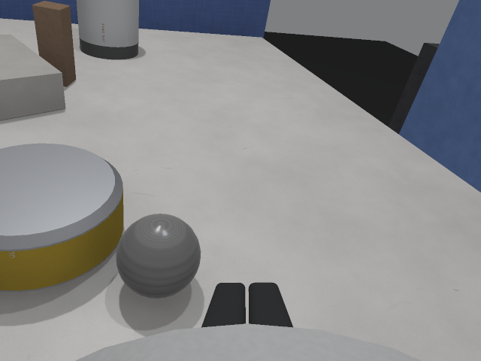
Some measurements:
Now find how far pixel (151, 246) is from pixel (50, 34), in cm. 27.2 cm
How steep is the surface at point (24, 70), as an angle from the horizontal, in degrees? 0 deg
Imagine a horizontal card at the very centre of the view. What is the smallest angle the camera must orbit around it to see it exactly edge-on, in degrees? 34 deg
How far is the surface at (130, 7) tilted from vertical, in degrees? 0 deg
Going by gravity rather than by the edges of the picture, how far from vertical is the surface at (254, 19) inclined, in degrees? 0 deg
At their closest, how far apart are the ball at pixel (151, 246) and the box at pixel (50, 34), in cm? 23.8 cm
